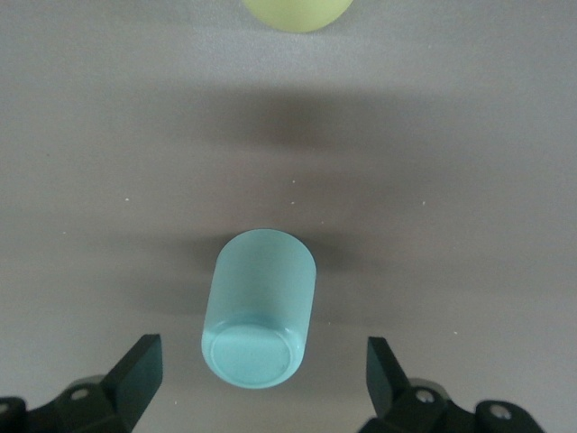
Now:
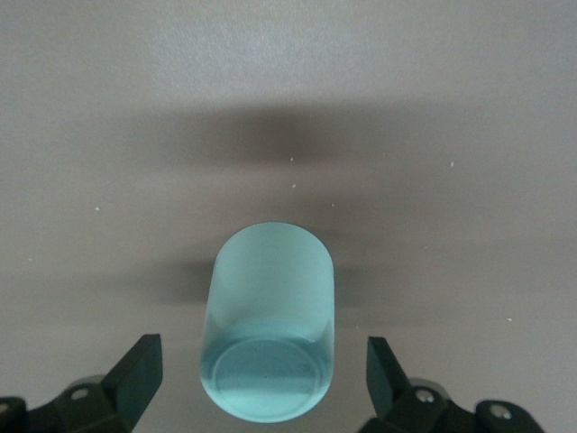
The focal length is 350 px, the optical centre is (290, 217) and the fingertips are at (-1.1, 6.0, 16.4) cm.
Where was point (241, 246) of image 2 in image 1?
[241, 248]
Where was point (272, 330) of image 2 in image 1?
[260, 319]
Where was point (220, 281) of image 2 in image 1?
[221, 276]
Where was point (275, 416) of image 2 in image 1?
[257, 383]
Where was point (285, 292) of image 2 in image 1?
[273, 292]
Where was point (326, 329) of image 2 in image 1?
[303, 323]
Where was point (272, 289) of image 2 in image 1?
[263, 288]
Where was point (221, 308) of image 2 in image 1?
[221, 298]
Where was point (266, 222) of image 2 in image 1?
[265, 228]
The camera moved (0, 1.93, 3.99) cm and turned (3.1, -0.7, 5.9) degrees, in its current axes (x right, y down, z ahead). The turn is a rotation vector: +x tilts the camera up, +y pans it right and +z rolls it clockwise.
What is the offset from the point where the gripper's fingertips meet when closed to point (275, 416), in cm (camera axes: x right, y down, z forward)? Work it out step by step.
Same point in image 1: (257, 383)
Lens distortion: small
Corrected for the turn = (257, 383) rotated by (-3.1, 0.7, -5.9) degrees = (279, 409)
Parallax in y = 409 - 416 = -7 px, too small to triangulate
Estimated depth ≈ 14.9 cm
Right of the camera = (x - centre x) * depth / focal length = (275 - 290) * 14.9 / 350 = -0.6 cm
Down from the camera = (y - centre y) * depth / focal length = (416 - 217) * 14.9 / 350 = 8.5 cm
From the fingertips = (right, down, depth) - fingertips = (-0.6, 8.5, 14.9) - (-1.1, 6.0, 16.4) = (0.5, 2.5, -1.5) cm
Would the fingertips close on that exact spot? no
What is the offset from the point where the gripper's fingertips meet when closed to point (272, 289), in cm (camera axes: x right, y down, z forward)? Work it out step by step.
Same point in image 1: (263, 288)
Lens distortion: small
Corrected for the turn = (263, 288) rotated by (-3.1, 0.7, -5.9) degrees = (275, 310)
Parallax in y = 310 - 289 = 21 px
Pixels from centre = 310 - 217 = 93 px
Depth = (focal length * move down - pixels from centre * move ahead) / parallax = (350 * 1.93 - 93 * 3.99) / 21 = (675.5 - 371.07) / 21 = 304.43 / 21 = 14.5 cm
Right of the camera = (x - centre x) * depth / focal length = (272 - 290) * 14.5 / 350 = -0.7 cm
Down from the camera = (y - centre y) * depth / focal length = (289 - 217) * 14.5 / 350 = 3.0 cm
From the fingertips = (right, down, depth) - fingertips = (-0.7, 3.0, 14.5) - (-1.1, 6.0, 16.4) = (0.4, -3.0, -1.9) cm
Would the fingertips close on that exact spot? no
